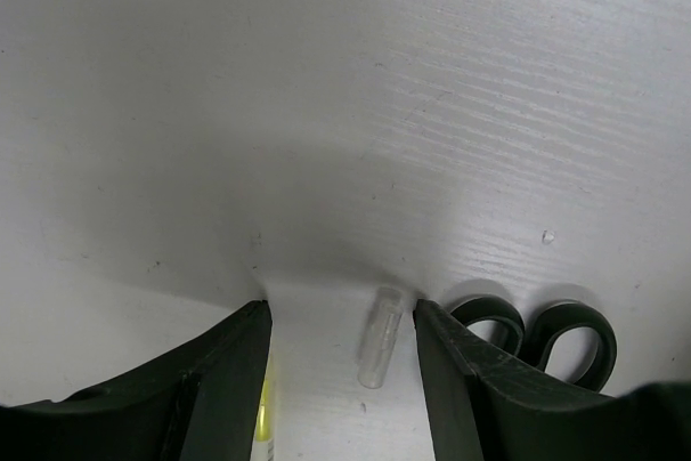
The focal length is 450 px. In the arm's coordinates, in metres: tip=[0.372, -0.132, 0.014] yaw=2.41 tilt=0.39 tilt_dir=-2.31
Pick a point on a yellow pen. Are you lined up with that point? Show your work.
Yellow pen: at (261, 459)
Going straight down, the gripper lands at: (342, 308)
Gap right in the image ≈ -0.037 m
Gap up in the image ≈ -0.075 m
Image right, in the arm's axes = (cos(yaw), sin(yaw)) = (cos(2.41), sin(2.41)) = (-0.744, 0.668)
Image up, in the arm's axes = (-sin(yaw), cos(yaw)) = (-0.668, -0.744)
Move = gap right × image right + gap up × image up = -0.037 × (-0.744, 0.668) + (-0.075) × (-0.668, -0.744) = (0.078, 0.031) m
Target = tip + move = (0.372, -0.132) + (0.078, 0.031) = (0.450, -0.101) m
Distance to move = √(0.078² + 0.031²) = 0.084 m
Lined up (within 0.02 m)? 0.084 ≥ 0.02, so no
